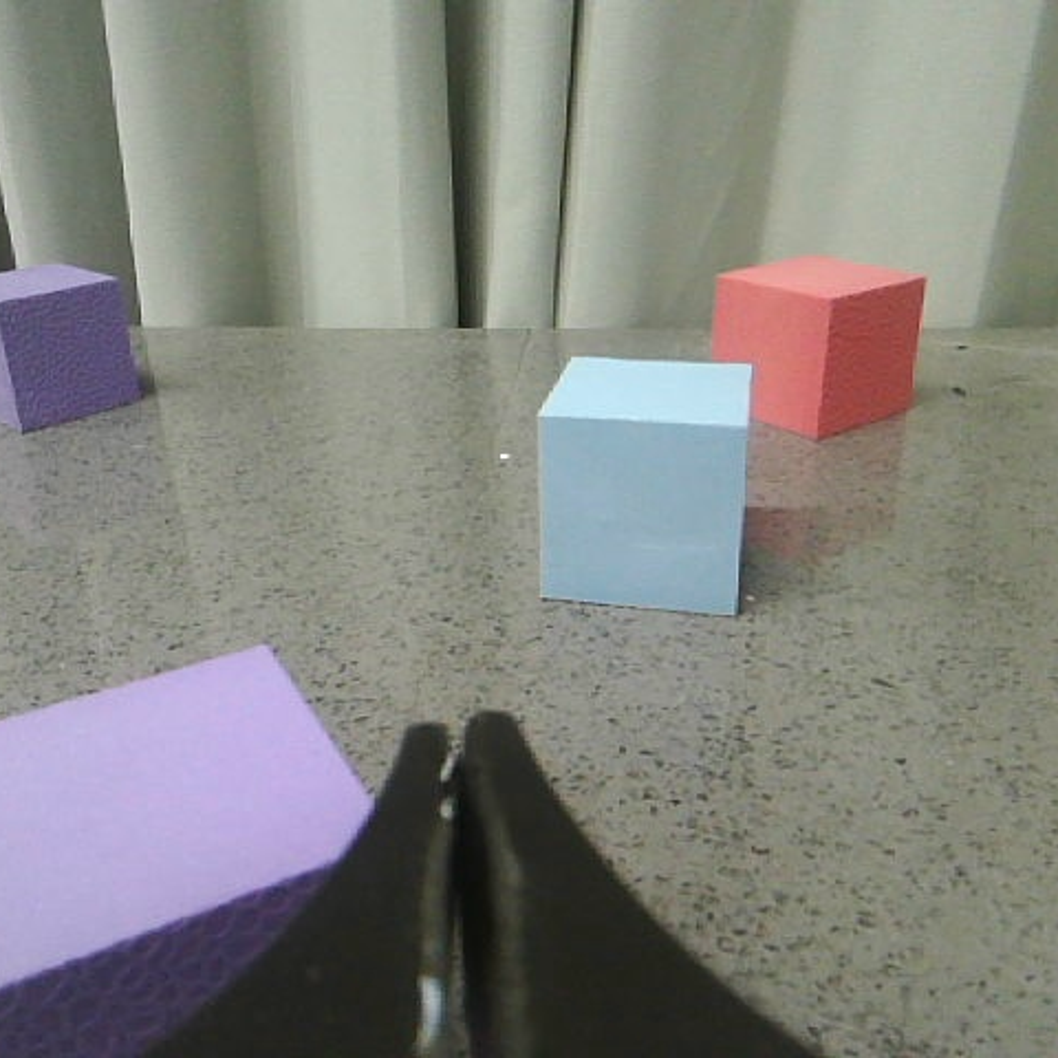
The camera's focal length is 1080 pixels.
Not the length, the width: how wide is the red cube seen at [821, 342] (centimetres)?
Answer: 8.5 cm
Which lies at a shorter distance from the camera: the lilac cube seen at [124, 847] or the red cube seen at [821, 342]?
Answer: the lilac cube
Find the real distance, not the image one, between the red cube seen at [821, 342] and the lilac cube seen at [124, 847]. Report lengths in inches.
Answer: 14.1 in
